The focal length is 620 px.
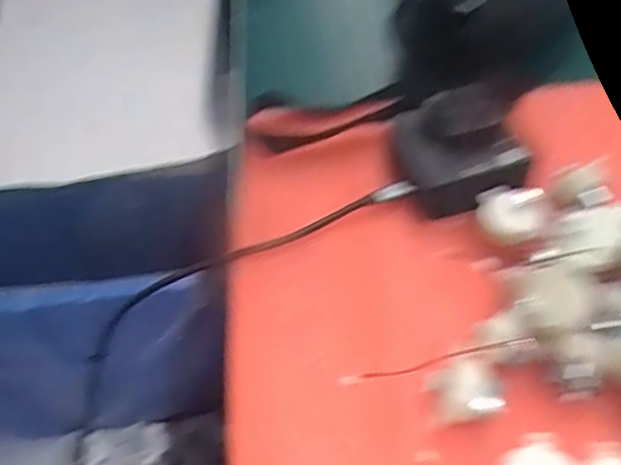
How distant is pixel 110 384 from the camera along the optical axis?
2.207 feet

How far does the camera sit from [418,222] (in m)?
0.388

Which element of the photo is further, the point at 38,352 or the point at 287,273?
the point at 38,352

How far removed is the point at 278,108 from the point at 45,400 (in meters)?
0.432

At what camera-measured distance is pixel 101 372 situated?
65.5 cm

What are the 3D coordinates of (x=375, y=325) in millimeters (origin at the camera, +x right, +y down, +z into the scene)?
(36, 51, 342)

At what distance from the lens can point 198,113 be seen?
1366 mm

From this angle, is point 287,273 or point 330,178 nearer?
point 287,273

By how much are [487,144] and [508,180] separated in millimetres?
27

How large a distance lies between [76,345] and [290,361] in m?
0.370

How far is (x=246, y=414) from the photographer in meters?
0.315

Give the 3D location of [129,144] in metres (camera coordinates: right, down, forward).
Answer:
(-0.404, -0.198, 1.394)

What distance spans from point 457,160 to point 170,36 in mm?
841

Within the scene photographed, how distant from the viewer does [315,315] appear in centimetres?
34.9

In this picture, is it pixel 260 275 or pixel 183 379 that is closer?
pixel 260 275

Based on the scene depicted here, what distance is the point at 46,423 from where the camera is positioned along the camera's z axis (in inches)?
27.76

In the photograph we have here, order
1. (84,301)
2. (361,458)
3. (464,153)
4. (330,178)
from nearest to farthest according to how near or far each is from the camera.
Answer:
(361,458), (464,153), (330,178), (84,301)

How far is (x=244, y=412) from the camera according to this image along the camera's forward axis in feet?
1.036

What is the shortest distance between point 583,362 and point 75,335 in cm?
48.3

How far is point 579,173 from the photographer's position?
37.0cm

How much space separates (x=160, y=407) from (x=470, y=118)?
1.675 feet

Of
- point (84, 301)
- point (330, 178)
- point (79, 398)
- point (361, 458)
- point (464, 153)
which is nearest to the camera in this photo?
point (361, 458)

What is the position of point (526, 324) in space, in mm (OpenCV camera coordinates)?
(105, 44, 302)
